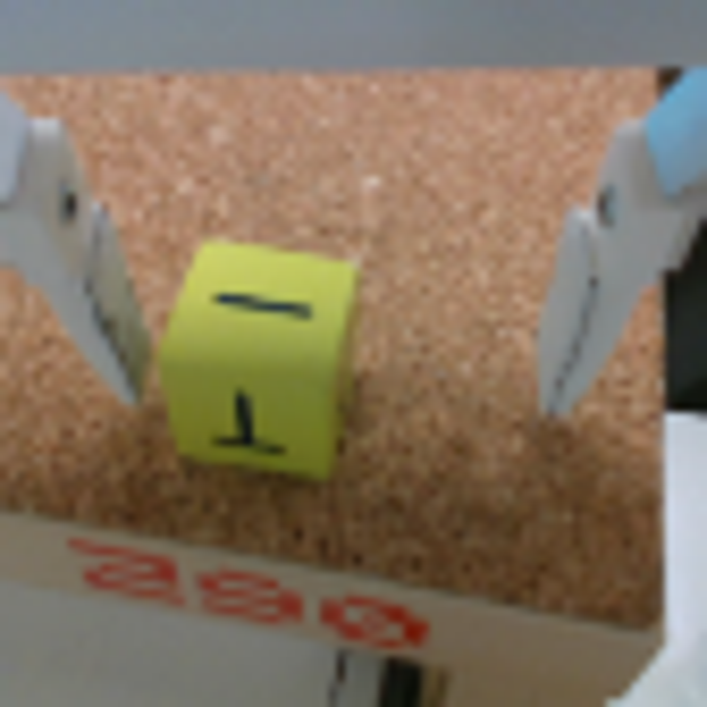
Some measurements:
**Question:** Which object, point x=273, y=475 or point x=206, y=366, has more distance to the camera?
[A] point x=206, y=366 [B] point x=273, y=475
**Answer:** [B]

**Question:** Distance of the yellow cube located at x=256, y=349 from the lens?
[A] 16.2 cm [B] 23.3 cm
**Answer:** [A]

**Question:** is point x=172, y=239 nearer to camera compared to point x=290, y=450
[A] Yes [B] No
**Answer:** [B]

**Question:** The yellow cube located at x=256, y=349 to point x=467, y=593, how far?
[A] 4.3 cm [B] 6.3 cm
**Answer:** [B]

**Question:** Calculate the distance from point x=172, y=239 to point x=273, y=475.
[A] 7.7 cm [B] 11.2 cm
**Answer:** [A]

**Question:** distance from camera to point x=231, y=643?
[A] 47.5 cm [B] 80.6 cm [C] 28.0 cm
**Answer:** [C]

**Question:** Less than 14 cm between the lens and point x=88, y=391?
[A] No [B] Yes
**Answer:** [A]

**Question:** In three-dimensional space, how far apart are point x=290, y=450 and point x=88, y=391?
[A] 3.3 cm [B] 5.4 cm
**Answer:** [B]

